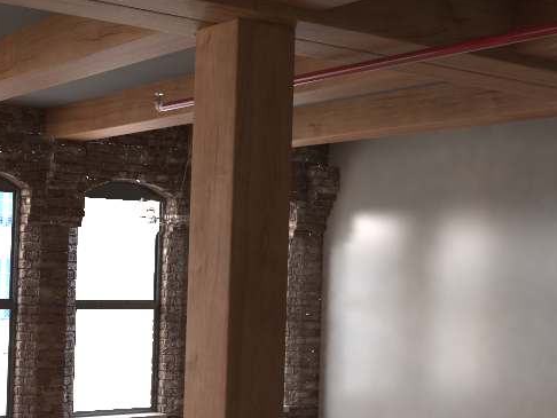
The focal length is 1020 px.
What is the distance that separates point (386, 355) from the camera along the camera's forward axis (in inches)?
385

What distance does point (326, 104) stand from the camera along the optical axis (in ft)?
26.3

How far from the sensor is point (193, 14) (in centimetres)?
392

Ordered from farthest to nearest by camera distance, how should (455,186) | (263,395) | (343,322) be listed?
1. (343,322)
2. (455,186)
3. (263,395)

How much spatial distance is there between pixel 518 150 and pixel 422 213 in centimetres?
117

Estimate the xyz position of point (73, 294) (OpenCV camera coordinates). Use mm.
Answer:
(-1803, 758, 8817)

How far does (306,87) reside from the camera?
5906 millimetres

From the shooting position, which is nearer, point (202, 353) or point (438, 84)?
point (202, 353)

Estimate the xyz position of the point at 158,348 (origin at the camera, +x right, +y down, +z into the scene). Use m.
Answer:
(-1.13, 1.32, 9.47)

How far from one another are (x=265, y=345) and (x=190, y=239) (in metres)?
0.53

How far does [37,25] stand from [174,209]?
1713 millimetres

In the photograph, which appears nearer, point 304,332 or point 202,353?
point 202,353

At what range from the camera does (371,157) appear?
33.1ft

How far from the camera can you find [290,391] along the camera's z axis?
33.9ft

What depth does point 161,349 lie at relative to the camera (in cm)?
944

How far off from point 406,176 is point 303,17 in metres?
5.84

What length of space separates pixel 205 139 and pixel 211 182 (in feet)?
0.61

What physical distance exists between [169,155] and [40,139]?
1302mm

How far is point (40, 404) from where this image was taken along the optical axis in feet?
28.0

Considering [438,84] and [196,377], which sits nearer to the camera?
[196,377]

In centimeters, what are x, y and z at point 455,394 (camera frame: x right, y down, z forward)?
(155, 164, 910)

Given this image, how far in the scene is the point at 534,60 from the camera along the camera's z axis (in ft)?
16.0

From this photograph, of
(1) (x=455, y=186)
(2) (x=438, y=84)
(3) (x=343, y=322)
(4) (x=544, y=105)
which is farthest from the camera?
(3) (x=343, y=322)
